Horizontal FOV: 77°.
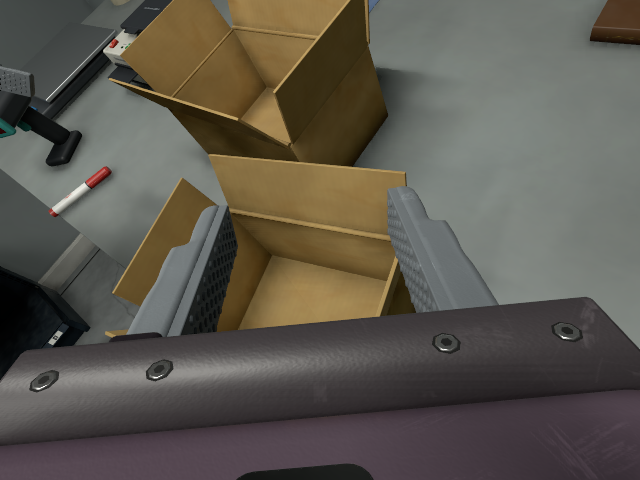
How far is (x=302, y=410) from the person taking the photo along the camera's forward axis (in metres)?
0.06

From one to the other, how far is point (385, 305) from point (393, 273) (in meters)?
0.03

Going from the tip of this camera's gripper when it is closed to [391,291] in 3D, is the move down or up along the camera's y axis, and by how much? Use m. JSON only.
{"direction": "down", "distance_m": 0.048}

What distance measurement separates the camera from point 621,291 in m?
0.38

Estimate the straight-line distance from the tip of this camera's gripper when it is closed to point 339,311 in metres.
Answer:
0.32

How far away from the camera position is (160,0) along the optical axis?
2.806 ft

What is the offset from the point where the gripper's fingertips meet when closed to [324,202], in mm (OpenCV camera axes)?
(8, -26, 216)

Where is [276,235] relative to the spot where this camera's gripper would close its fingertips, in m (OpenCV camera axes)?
(-0.046, 0.004, 0.304)

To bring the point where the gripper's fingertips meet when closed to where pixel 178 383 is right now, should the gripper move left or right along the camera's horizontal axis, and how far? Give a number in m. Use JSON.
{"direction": "left", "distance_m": 0.020}

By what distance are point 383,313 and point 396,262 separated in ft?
0.13

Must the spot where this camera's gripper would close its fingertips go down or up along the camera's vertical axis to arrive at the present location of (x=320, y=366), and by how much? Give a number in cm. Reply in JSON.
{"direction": "down", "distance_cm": 3.0}

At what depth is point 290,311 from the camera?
1.614ft

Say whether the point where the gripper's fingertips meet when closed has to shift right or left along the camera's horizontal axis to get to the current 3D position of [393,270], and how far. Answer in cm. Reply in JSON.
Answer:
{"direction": "right", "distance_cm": 5.5}

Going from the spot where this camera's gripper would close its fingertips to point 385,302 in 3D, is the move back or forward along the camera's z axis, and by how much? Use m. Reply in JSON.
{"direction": "forward", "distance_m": 0.115}

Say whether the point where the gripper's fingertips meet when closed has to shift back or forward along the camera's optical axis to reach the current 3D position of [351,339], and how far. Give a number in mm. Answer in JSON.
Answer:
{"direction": "back", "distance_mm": 90}

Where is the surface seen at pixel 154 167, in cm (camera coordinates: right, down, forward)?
(-30.2, -13.2, 73.9)

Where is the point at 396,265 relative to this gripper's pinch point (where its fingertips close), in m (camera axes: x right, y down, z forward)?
(0.057, 0.027, 0.118)

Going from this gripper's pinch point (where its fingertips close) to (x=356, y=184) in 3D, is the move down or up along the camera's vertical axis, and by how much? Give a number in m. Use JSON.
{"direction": "up", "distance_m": 0.039}

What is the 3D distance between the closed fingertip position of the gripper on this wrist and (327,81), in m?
0.34

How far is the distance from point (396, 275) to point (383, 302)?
4.3cm
